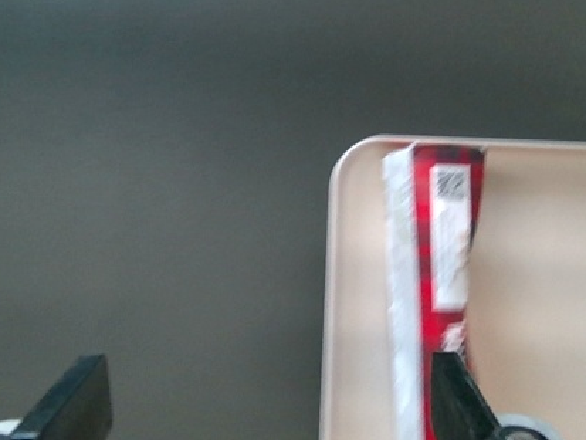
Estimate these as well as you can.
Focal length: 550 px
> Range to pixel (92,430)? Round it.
About 0.14 m
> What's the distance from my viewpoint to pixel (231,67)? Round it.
About 0.39 m
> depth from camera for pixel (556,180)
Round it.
About 0.38 m
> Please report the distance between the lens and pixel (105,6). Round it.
About 0.39 m
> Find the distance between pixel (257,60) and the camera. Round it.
About 0.39 m
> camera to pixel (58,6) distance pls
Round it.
About 0.39 m
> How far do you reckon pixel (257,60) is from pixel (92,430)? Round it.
About 0.30 m
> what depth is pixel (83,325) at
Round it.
About 0.40 m
